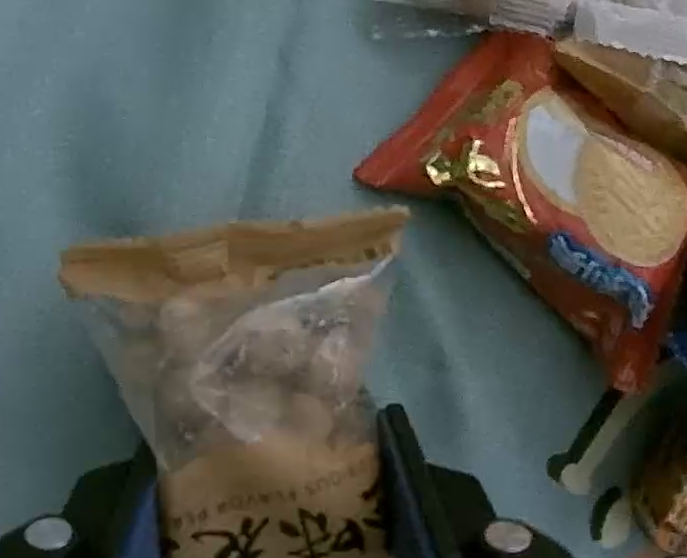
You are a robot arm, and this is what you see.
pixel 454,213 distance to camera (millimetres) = 141
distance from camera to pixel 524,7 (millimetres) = 127
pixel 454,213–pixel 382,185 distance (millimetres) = 20
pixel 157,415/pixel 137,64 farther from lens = pixel 137,64
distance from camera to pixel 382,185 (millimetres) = 133
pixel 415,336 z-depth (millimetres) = 134
